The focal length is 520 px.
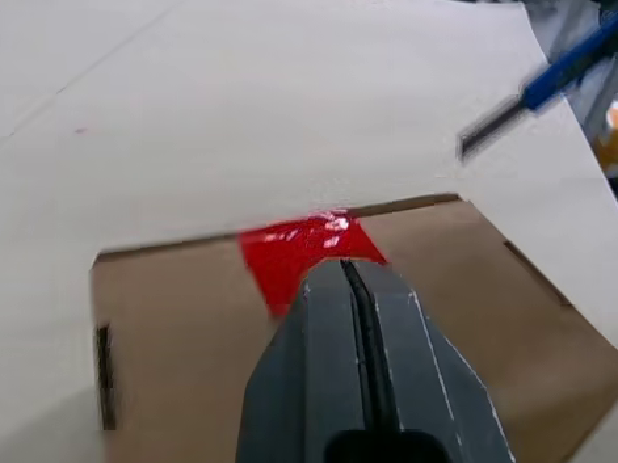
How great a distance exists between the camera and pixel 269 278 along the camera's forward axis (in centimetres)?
16.2

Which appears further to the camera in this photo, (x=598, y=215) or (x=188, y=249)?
(x=598, y=215)

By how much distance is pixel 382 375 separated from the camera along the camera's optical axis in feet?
0.208

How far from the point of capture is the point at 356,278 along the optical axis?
0.266 ft

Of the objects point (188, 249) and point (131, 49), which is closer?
point (188, 249)

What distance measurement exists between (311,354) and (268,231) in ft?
0.391

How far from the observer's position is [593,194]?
0.341 meters

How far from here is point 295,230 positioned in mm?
191

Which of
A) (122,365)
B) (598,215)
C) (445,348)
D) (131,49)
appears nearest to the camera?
(445,348)

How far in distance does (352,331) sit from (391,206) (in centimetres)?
13.3

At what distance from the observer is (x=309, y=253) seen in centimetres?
17.3

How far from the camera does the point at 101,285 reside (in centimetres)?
16.2

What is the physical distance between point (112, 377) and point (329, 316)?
0.089 meters

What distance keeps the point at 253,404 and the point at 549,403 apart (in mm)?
108

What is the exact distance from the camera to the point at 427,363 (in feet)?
0.212

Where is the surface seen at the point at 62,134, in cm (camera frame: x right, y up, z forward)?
(-16.8, 6.6, 35.2)

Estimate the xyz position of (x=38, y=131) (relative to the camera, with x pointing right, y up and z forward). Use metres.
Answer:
(-0.184, 0.068, 0.352)

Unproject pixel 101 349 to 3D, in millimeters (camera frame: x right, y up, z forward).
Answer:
(-58, -33, 143)

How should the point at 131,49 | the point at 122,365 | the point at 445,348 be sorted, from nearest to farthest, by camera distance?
the point at 445,348
the point at 122,365
the point at 131,49

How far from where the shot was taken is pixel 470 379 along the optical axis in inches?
2.53

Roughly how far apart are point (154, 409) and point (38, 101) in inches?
13.46

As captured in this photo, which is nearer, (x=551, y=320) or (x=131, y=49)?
(x=551, y=320)

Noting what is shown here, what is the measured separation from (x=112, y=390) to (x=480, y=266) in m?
0.123
